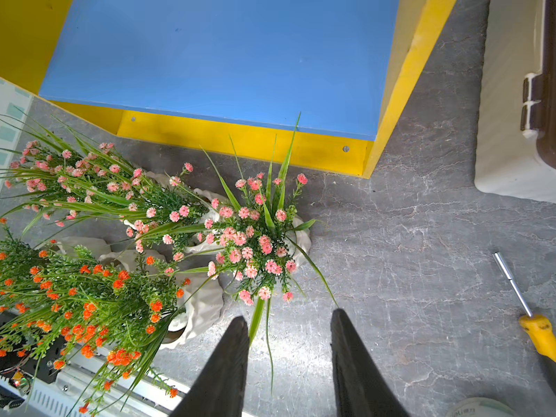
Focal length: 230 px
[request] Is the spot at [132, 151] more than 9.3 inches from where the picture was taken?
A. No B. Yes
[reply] B
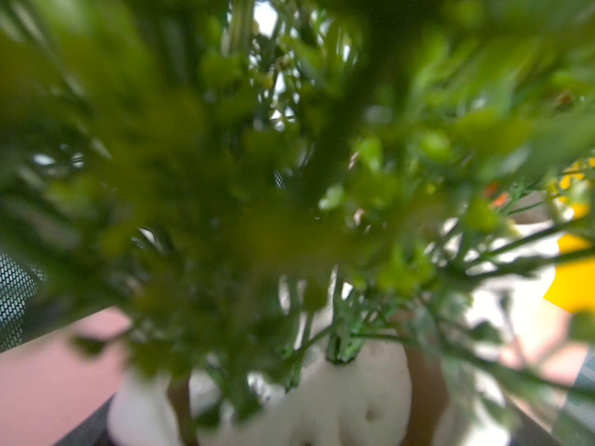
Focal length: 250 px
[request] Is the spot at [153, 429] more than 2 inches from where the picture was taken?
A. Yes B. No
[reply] A
